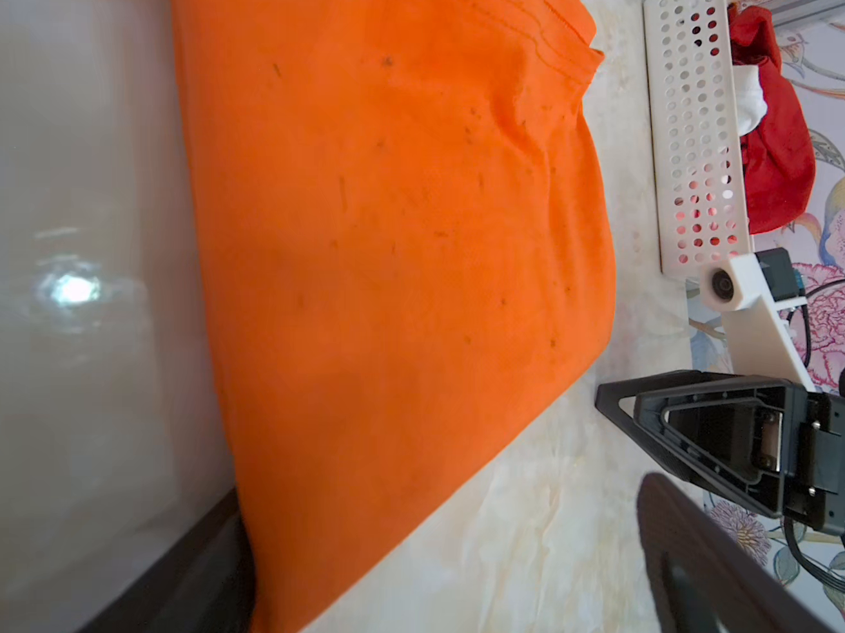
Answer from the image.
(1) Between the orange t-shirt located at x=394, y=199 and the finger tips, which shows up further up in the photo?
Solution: the orange t-shirt located at x=394, y=199
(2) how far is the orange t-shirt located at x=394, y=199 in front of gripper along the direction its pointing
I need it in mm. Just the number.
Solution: 42
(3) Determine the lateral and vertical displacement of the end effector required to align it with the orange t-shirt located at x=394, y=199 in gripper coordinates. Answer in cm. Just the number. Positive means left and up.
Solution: [1.6, 5.0]
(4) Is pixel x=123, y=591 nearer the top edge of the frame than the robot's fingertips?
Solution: no
